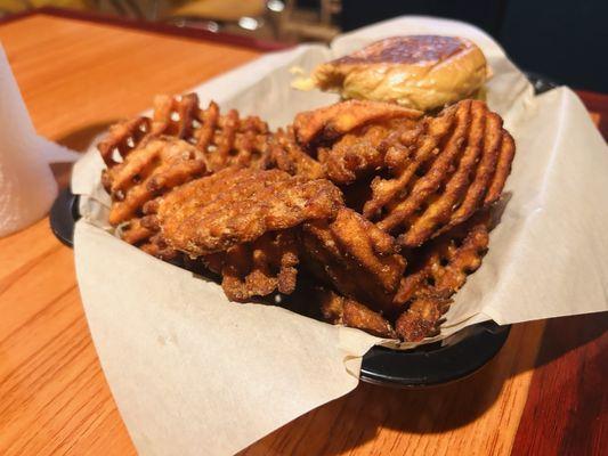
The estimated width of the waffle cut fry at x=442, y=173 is 3.7 centimetres.
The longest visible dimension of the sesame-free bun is 7.7 centimetres.
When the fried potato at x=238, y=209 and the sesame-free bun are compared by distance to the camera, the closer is the fried potato.
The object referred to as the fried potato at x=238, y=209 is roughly 6.4 centimetres long.
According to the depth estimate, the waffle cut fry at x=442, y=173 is 26.0 centimetres from the camera.
